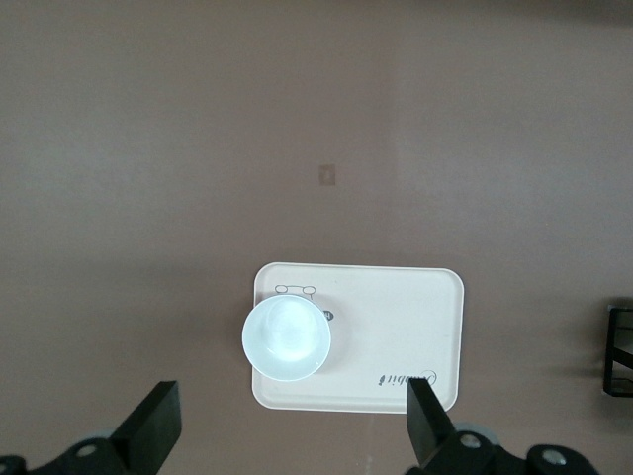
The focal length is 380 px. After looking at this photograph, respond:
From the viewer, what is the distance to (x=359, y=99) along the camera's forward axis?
1.806ft

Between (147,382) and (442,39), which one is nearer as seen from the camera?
(442,39)

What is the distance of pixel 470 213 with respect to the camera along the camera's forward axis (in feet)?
1.835

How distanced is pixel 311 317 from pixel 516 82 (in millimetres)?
448

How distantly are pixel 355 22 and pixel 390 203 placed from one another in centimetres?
26.3

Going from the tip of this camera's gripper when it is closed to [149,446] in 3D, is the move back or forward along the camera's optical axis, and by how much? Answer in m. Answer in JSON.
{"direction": "back", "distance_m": 0.041}

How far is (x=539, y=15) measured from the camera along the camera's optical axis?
54.1cm

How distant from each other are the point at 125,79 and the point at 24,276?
331 mm

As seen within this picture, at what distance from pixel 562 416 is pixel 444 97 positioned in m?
0.509

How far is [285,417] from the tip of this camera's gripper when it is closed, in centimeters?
46.5

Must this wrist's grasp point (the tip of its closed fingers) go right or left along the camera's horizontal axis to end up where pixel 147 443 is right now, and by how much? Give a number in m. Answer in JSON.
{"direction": "left", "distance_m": 0.045}

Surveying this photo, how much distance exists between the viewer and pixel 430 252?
1.848 ft

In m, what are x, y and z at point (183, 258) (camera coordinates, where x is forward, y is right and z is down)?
(0.567, -0.202, 0.025)

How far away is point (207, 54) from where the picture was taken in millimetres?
549

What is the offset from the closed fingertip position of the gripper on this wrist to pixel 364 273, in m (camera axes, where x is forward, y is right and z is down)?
(0.401, 0.076, -0.015)

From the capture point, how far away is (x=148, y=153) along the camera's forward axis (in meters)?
0.558

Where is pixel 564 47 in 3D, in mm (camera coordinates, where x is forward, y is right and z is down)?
(543, 350, -277)

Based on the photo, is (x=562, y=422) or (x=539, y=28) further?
(x=562, y=422)

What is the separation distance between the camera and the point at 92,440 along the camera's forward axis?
0.348ft

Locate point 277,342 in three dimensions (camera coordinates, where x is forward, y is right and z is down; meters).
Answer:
(0.556, -0.061, 0.147)

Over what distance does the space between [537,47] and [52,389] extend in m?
0.879

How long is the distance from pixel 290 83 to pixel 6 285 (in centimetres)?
52.1

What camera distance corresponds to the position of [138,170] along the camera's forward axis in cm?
56.0

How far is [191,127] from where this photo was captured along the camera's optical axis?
0.555 meters
